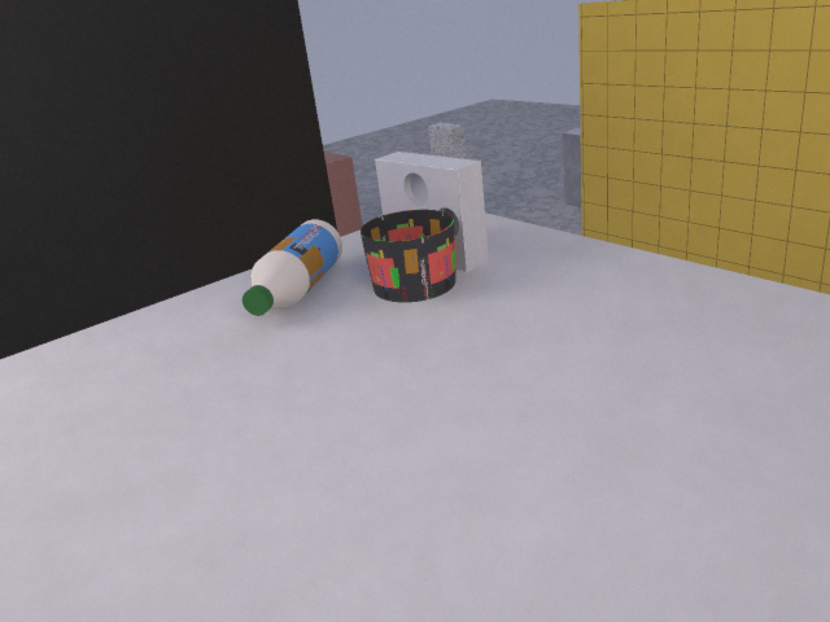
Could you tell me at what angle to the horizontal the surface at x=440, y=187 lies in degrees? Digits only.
90
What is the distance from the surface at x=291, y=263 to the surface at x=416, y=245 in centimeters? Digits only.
14.0
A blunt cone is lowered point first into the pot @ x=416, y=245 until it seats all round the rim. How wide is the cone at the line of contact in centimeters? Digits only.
10.1
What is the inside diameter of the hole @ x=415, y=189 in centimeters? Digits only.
4.0
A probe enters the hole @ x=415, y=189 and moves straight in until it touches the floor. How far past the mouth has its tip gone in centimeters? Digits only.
1.1
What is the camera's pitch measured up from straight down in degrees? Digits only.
65
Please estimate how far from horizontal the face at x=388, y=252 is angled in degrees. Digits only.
88
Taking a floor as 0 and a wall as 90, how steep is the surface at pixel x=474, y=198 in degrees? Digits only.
90
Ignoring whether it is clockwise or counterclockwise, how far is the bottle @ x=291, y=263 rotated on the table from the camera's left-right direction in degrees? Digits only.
74
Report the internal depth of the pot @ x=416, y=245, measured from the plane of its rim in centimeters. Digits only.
6.4
